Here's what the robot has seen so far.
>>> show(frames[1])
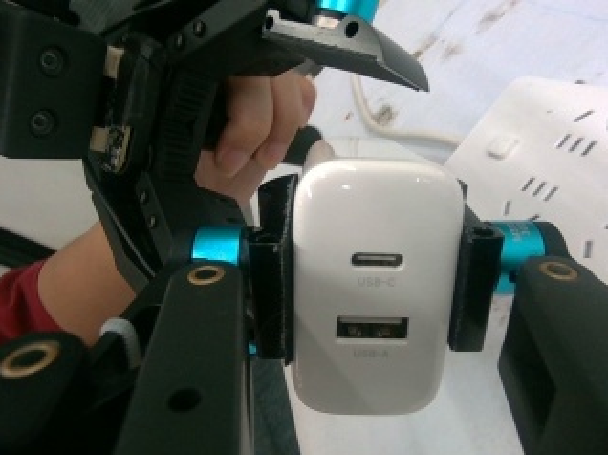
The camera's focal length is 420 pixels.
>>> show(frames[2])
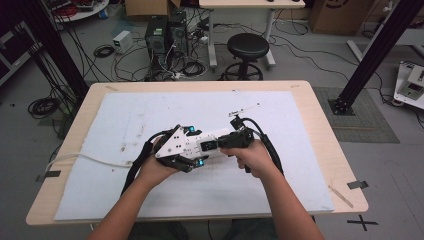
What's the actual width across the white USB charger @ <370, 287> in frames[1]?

around 1.3 inches

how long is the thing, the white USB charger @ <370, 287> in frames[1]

around 2.3 inches

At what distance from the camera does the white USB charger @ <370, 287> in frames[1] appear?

around 3.5 inches

